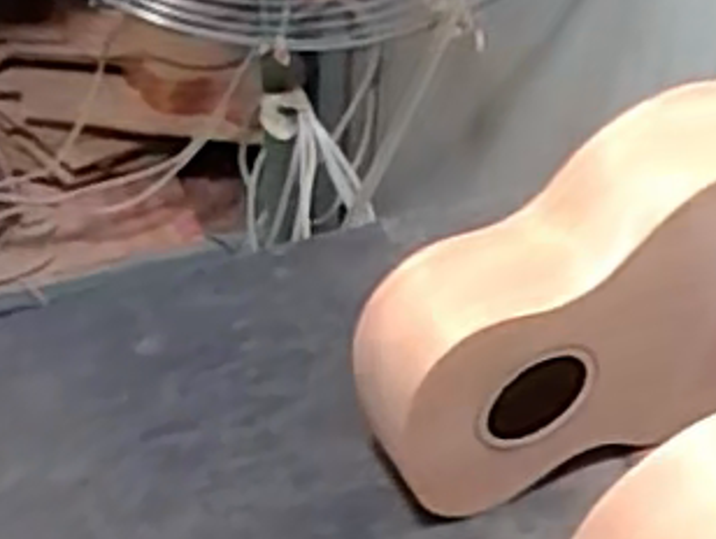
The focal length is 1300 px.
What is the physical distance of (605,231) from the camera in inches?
28.03

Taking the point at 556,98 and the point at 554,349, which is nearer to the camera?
the point at 554,349

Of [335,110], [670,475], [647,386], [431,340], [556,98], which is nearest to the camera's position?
[670,475]

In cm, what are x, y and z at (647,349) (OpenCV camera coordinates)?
(17.1, 4.8, 77.7)

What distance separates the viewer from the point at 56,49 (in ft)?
6.267

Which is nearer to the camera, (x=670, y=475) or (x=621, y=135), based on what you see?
(x=670, y=475)

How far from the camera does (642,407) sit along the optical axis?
0.810m

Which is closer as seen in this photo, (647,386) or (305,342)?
(647,386)

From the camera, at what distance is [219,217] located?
2.082m

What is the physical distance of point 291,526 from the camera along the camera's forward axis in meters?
0.796

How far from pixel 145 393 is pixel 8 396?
0.092 meters

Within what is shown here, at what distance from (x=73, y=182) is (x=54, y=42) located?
20.4 cm

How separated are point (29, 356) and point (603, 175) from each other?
0.417m

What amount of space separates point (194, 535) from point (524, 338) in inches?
9.67

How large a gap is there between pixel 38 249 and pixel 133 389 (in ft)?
3.504

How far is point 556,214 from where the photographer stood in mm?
731

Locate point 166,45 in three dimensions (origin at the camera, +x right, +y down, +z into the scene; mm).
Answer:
(-278, -324, 1888)

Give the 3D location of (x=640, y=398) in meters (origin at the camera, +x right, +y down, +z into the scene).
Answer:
(0.174, 0.080, 0.804)

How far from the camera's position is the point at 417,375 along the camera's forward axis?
27.61 inches

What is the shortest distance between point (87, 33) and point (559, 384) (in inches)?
51.33

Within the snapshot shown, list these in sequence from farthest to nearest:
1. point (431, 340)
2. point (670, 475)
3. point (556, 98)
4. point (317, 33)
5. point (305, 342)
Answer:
point (556, 98) → point (317, 33) → point (305, 342) → point (431, 340) → point (670, 475)

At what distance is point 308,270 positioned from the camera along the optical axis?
3.206 feet

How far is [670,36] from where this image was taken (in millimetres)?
1269
